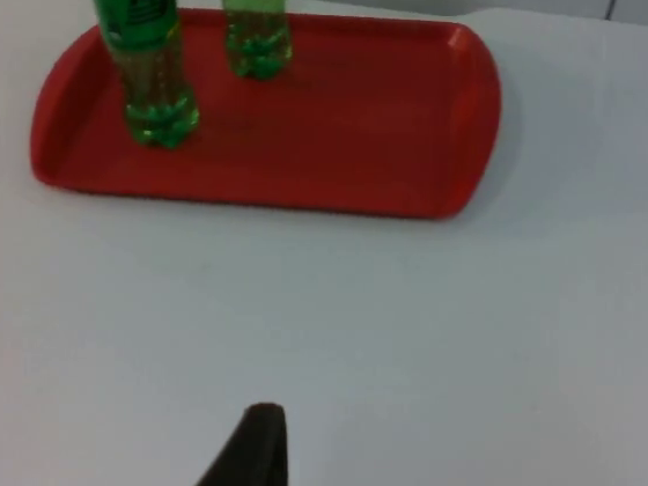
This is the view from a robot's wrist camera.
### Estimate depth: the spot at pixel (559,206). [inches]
Around 21.3 inches.

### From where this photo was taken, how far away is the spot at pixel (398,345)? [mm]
Maybe 459 millimeters.

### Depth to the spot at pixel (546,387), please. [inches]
The spot at pixel (546,387) sits about 17.2 inches away.

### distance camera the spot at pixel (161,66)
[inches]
Approximately 21.2 inches.

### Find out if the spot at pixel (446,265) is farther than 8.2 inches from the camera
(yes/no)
yes

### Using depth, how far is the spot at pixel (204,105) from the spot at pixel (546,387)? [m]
approx 0.373 meters

